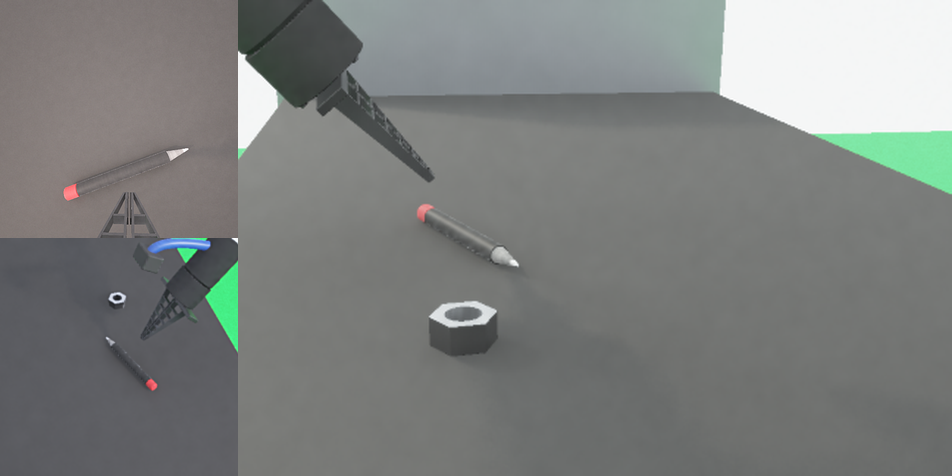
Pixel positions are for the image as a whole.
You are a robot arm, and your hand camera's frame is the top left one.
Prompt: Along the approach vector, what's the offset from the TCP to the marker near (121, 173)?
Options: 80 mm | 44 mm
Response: 44 mm

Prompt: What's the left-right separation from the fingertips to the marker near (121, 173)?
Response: 9 mm left

